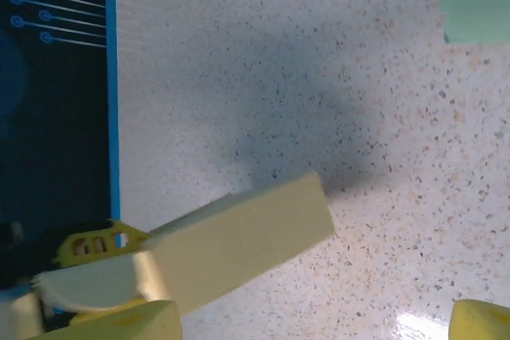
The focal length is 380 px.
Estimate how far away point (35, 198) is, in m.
0.674
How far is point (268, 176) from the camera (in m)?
0.345
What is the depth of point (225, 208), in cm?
19.3
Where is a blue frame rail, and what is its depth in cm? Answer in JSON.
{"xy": [110, 88], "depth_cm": 72.2}
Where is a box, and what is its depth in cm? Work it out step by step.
Location: (244, 238)
Edges: (72, 311), (326, 204)
Apparent span = √((326 - 72)² + (311 - 204)²) = 276 px
Real span ≈ 13.1 cm
Distance from the camera = focal length × real span / apparent span = 380 × 13.1 / 276 = 18.0 cm
